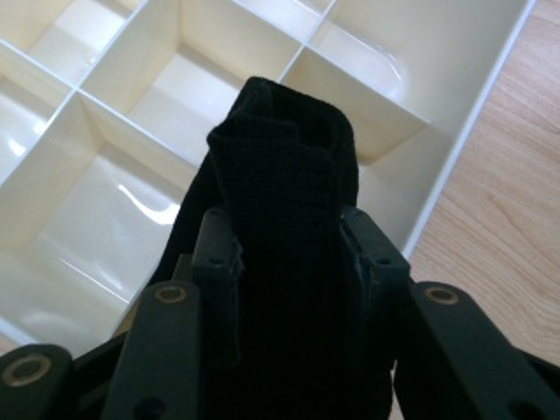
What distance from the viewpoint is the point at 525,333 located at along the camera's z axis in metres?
0.194

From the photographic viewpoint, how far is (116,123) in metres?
0.137

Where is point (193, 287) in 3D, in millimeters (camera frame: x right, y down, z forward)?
(-17, 15, 71)

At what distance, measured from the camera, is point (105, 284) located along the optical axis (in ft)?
0.517

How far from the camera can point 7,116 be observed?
163mm

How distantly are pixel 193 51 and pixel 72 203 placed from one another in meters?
0.094

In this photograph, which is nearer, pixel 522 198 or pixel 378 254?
pixel 378 254

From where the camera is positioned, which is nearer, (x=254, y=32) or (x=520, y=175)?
(x=254, y=32)

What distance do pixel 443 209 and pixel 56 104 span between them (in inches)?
7.50

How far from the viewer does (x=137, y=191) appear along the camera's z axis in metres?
0.168

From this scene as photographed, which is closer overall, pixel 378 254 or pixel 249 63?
pixel 378 254

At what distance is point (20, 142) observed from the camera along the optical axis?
0.531 feet

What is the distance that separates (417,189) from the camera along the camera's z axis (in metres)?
0.123

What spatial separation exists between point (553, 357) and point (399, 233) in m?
0.143

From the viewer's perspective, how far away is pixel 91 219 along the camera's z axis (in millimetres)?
162

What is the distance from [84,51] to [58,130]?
7.0 cm

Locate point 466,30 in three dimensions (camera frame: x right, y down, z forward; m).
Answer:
(0.079, -0.077, 0.169)
